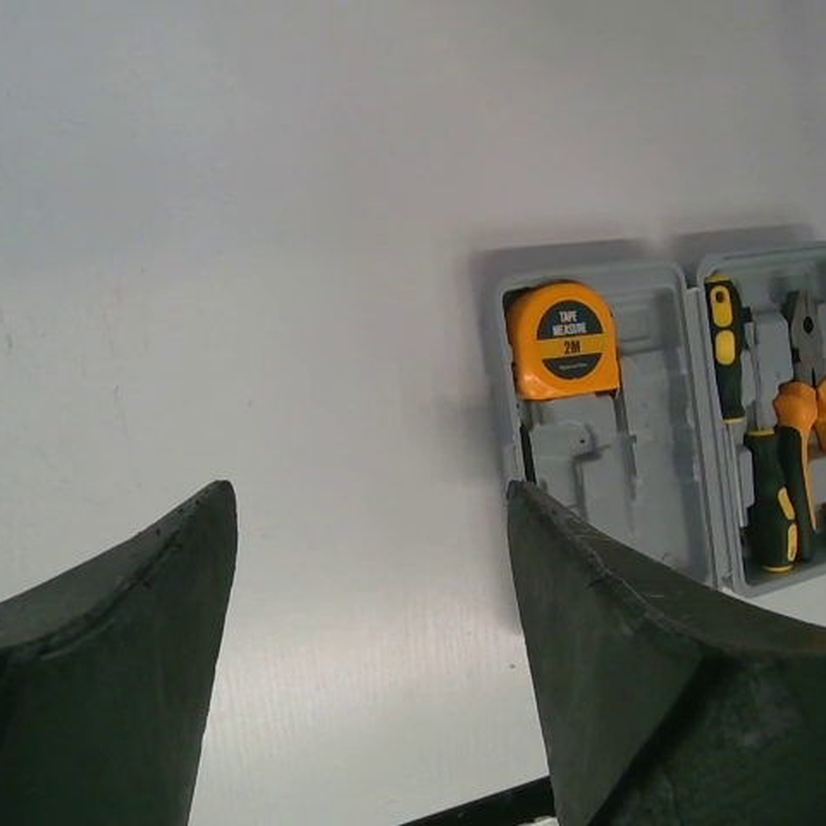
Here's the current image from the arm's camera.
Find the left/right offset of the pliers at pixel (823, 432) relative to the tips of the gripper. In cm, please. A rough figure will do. right 28 cm
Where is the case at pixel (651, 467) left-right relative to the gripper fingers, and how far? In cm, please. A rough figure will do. right 16 cm
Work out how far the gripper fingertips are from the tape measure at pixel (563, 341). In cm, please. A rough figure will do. approximately 22 cm
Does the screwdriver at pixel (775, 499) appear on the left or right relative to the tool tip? right
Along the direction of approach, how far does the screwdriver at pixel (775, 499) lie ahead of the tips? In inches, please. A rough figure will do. approximately 5 in
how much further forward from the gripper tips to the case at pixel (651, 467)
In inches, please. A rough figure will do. approximately 5 in
